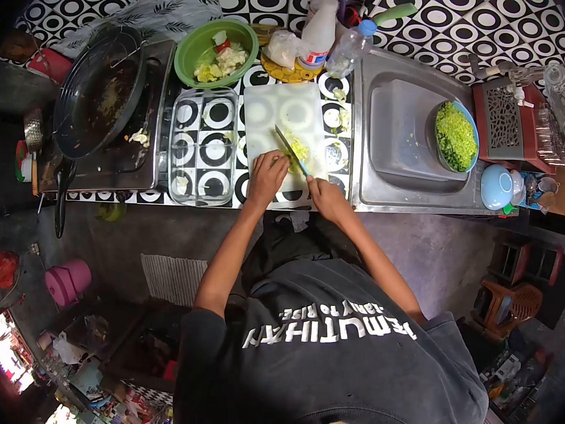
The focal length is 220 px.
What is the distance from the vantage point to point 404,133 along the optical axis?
505 mm

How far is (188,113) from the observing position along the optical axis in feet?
1.641

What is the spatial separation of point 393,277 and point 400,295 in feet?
0.120

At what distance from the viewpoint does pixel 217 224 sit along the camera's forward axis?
1.346 metres

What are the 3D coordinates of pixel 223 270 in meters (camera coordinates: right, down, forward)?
(-0.111, 0.109, 0.384)

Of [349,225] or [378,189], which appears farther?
[378,189]

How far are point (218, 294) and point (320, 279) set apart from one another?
0.184 metres

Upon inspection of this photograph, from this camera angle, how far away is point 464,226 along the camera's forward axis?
1.532 m

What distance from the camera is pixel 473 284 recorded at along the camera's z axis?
1681 mm

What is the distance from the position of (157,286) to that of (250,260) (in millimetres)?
1284

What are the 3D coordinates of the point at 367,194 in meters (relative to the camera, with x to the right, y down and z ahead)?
(0.233, -0.048, 0.564)

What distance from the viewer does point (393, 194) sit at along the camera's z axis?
55.9 centimetres

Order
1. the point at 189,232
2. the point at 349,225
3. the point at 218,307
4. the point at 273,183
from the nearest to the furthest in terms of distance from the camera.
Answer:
the point at 218,307, the point at 349,225, the point at 273,183, the point at 189,232

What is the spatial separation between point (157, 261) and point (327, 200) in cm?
144.9

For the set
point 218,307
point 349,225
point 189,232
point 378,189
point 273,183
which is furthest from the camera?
point 189,232

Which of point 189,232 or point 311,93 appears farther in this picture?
point 189,232

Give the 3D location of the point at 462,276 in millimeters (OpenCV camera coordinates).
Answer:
(1873, 701, 1624)

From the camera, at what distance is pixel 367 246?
37.6 centimetres

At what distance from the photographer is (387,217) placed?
1431 millimetres

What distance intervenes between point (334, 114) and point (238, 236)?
391 millimetres

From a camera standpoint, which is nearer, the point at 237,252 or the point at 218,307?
the point at 218,307

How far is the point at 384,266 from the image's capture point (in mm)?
362

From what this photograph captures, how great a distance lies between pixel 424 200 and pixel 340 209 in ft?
1.195
